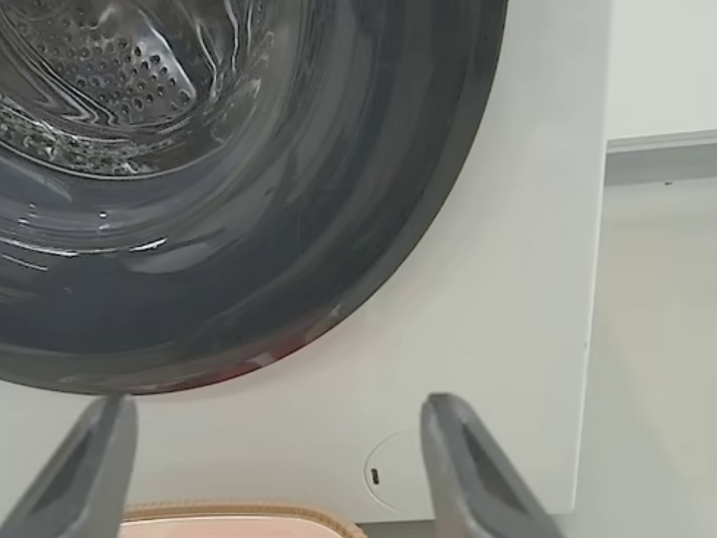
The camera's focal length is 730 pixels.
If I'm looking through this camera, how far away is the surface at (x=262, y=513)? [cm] About 47.4 centimeters from the camera.
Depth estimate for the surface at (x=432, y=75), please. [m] 0.384 meters, roughly.
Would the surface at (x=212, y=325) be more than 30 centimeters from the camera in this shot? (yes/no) yes
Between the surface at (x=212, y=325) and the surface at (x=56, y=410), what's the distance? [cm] Approximately 17.3 centimeters.
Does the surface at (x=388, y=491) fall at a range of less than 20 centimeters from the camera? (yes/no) no
